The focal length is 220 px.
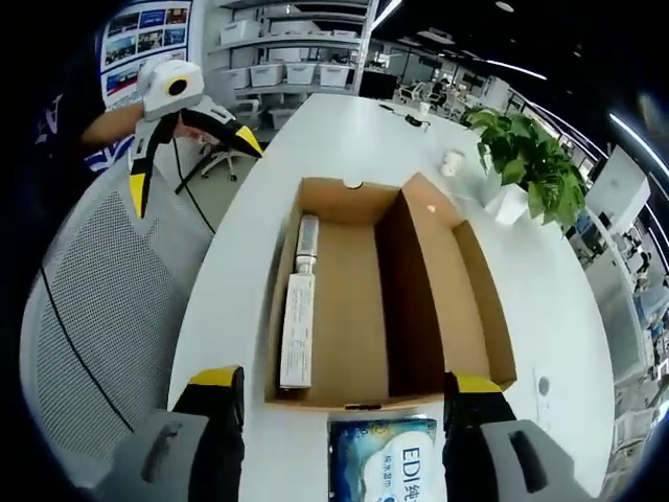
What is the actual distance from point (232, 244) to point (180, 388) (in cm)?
23.4

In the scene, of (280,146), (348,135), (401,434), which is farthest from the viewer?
(348,135)

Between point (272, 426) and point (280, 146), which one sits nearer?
point (272, 426)

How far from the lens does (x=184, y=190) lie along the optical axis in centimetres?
152.1

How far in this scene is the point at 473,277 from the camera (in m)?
0.324

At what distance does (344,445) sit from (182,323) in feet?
0.825

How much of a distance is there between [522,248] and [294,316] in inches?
22.95

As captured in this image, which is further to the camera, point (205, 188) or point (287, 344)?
point (205, 188)

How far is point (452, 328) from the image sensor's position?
0.685ft

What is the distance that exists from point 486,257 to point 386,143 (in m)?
0.489

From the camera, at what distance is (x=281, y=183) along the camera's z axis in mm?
431

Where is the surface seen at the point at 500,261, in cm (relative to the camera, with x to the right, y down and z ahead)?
(33.9, -1.7, 39.6)

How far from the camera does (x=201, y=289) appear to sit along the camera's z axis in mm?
270

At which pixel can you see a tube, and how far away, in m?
[307, 237], 0.309 m

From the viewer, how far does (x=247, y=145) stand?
0.226 meters

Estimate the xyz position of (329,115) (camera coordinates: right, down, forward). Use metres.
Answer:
(-0.062, -0.654, 0.769)

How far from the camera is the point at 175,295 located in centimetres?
25.6

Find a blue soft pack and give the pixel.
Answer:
(382, 460)

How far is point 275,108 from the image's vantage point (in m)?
1.848
